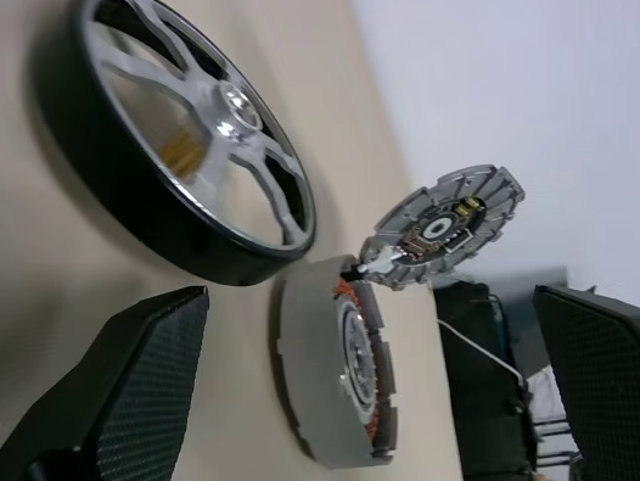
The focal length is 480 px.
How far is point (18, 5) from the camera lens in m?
0.111

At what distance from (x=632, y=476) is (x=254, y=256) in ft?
0.281

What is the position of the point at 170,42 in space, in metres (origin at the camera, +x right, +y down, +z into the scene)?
(-0.039, -0.052, 0.129)

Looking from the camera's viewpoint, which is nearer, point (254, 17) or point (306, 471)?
point (306, 471)

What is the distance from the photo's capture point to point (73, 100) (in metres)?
0.098

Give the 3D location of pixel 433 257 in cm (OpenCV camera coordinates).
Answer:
(6.5, 1.0, 27.3)

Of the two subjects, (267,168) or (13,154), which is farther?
(267,168)

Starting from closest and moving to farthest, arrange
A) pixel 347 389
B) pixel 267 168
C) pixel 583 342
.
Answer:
1. pixel 583 342
2. pixel 267 168
3. pixel 347 389

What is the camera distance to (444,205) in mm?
239

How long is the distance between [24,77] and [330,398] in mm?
137

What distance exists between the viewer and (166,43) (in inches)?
5.06

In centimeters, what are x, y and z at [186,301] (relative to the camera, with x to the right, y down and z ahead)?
(-2.6, 1.2, 9.4)

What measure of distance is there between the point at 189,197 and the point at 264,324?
0.098m

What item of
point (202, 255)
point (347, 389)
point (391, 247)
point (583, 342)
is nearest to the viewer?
point (583, 342)

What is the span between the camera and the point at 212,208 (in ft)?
0.355

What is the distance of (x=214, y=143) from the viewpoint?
126 mm

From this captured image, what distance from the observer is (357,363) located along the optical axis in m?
0.209

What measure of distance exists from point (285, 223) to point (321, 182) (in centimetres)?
18.9

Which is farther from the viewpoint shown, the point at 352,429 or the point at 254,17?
the point at 254,17

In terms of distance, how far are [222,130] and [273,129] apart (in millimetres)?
41

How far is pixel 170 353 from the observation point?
0.269 ft

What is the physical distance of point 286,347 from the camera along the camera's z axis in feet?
0.603

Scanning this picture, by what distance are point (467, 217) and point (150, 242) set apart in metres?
0.189
